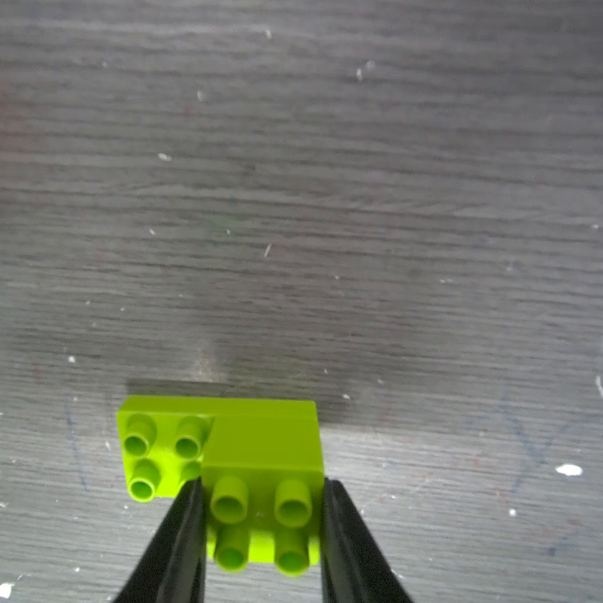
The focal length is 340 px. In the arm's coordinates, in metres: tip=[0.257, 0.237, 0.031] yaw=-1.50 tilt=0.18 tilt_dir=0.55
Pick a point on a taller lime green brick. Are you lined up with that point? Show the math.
Taller lime green brick: at (265, 455)
Where the gripper would land: (276, 495)
Offset right in the image: about -0.003 m
Offset up in the image: about 0.016 m
Image right, in the arm's axes = (cos(yaw), sin(yaw)) = (cos(-1.50), sin(-1.50)) = (0.071, -0.997)
Image up, in the arm's axes = (-sin(yaw), cos(yaw)) = (0.997, 0.071)
Move = offset right * image right + offset up * image up = -0.003 * (0.071, -0.997) + 0.016 * (0.997, 0.071) = (0.016, 0.004) m
Goal = tip + move = (0.257, 0.237) + (0.016, 0.004) = (0.273, 0.241) m
Distance to move = sqrt(0.016^2 + 0.004^2) = 0.016 m
Lined up (within 0.02 m)? 0.016 < 0.02, so yes
